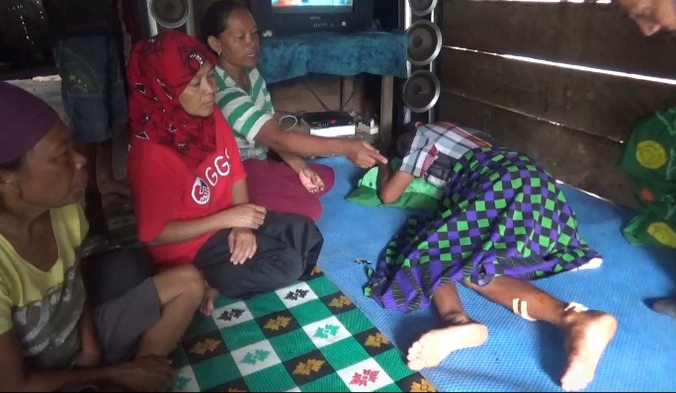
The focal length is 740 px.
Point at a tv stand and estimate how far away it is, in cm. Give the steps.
Pixel: (339, 60)
Edges: (262, 50), (406, 70)
Apparent size = sqrt((406 - 262)^2 + (70 - 50)^2) = 145 px
Physical size ≈ 78.9 cm
Depth = focal length * physical size / apparent size = 740 * 78.9 / 145 = 402.7 cm
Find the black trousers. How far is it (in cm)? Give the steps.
Pixel: (269, 259)
Edges: (205, 276), (322, 237)
Apparent size = sqrt((322 - 205)^2 + (276 - 237)^2) = 123 px
Physical size ≈ 46.3 cm
Depth = focal length * physical size / apparent size = 740 * 46.3 / 123 = 278.6 cm
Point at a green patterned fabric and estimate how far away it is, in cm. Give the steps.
Pixel: (481, 232)
Edges: (365, 289), (564, 196)
Apparent size = sqrt((564 - 365)^2 + (289 - 196)^2) = 220 px
Physical size ≈ 79.9 cm
Depth = focal length * physical size / apparent size = 740 * 79.9 / 220 = 268.8 cm
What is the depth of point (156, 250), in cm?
267.2
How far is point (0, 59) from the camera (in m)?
4.20
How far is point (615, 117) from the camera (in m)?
3.43
